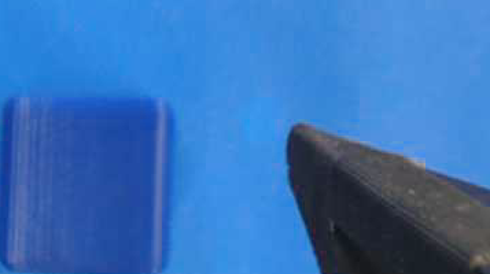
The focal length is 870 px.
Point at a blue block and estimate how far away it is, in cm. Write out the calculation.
Position in the image: (87, 188)
Endpoints: (1, 183), (169, 188)
Size in pixels = √((169 − 1)² + (188 − 183)²) = 168 px
Physical size ≈ 4.0 cm
Distance = focal length × physical size ÷ size in pixels = 870 × 4.0 ÷ 168 = 20.7 cm
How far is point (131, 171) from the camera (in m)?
0.202
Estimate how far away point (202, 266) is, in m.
0.238
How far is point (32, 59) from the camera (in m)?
0.237
